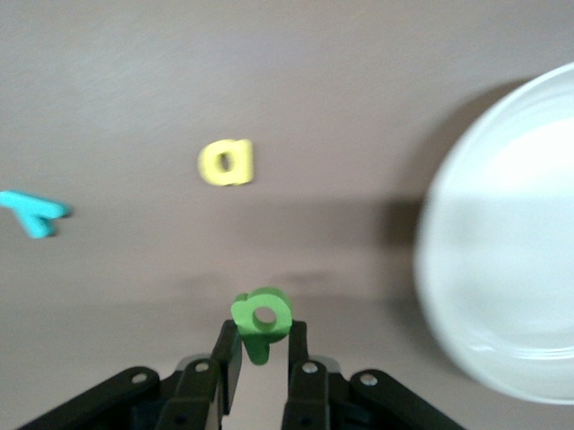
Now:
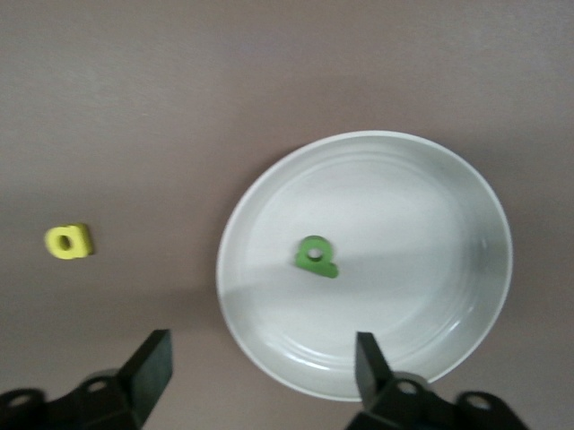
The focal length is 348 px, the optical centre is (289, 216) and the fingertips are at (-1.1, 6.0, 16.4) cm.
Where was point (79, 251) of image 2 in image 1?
[238, 174]
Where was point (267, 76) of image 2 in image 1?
out of view
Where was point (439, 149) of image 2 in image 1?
out of view
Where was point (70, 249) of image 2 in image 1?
[227, 171]
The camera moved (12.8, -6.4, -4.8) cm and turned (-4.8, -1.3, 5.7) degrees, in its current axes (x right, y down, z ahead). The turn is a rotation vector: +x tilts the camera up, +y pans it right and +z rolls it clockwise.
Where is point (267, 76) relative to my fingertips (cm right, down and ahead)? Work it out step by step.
In image 1: out of view, so can't triangulate
Depth ≈ 22.1 cm
Right of the camera = (x − centre x) × depth / focal length = (267 − 289) × 22.1 / 348 = -1.4 cm
Down from the camera = (y − centre y) × depth / focal length = (76 − 216) × 22.1 / 348 = -8.9 cm
Offset = (right, down, depth) − fingertips = (-1.4, -8.9, 22.1) − (-1.1, 6.0, 16.4) = (-0.3, -14.9, 5.7) cm
Is that point where the fingertips would close? no
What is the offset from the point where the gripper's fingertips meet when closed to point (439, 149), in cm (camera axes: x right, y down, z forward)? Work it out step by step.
In image 1: out of view, so can't triangulate
Depth ≈ 21.1 cm
Right of the camera = (x − centre x) × depth / focal length = (439 − 289) × 21.1 / 348 = 9.1 cm
Down from the camera = (y − centre y) × depth / focal length = (149 − 216) × 21.1 / 348 = -4.1 cm
Offset = (right, down, depth) − fingertips = (9.1, -4.1, 21.1) − (-1.1, 6.0, 16.4) = (10.2, -10.1, 4.7) cm
Is that point where the fingertips would close? no
